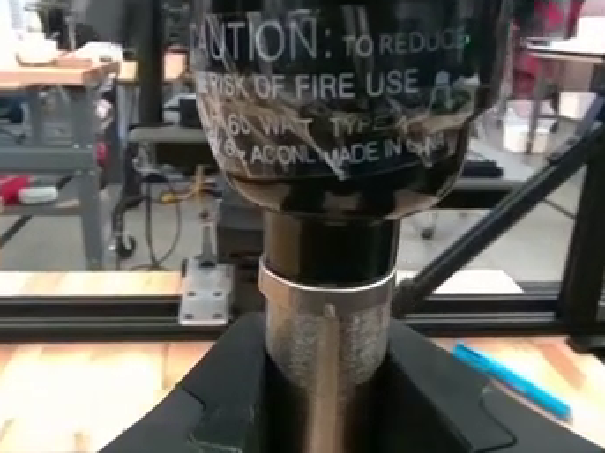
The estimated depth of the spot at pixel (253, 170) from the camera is 76 mm.
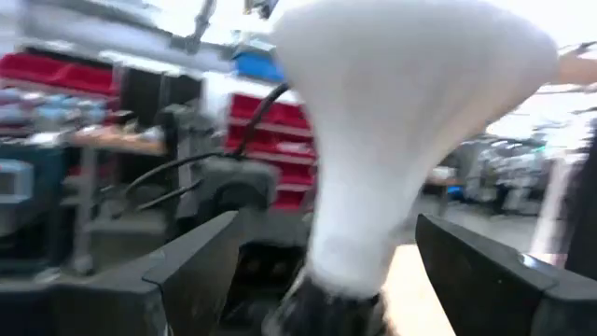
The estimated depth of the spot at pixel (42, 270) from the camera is 1834 mm.
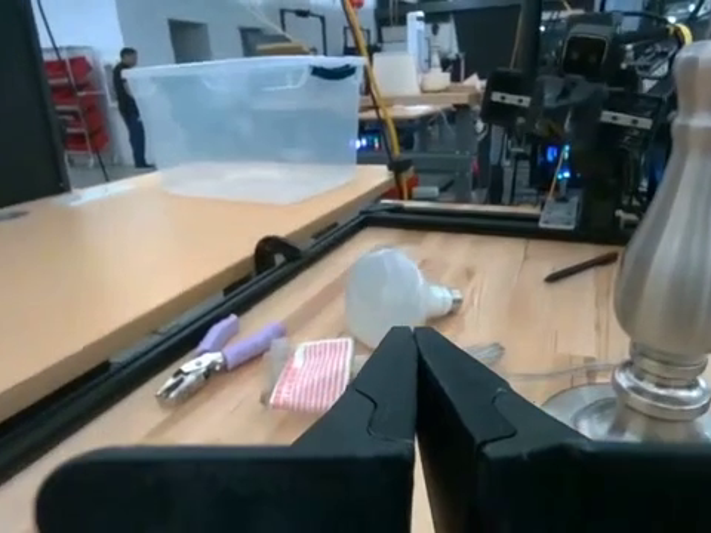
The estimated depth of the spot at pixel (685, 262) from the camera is 243 mm.
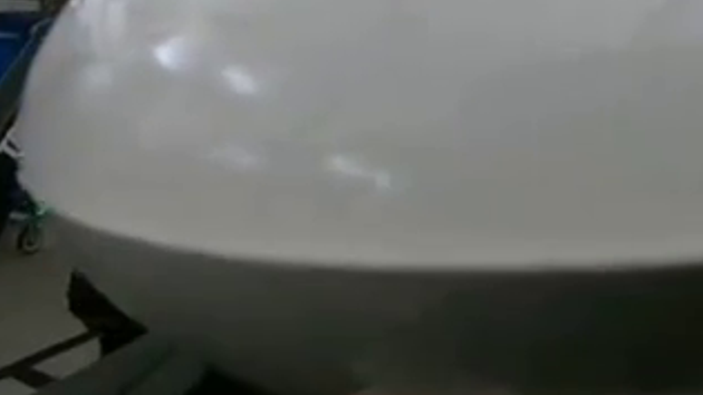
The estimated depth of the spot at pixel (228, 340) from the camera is 60 mm.
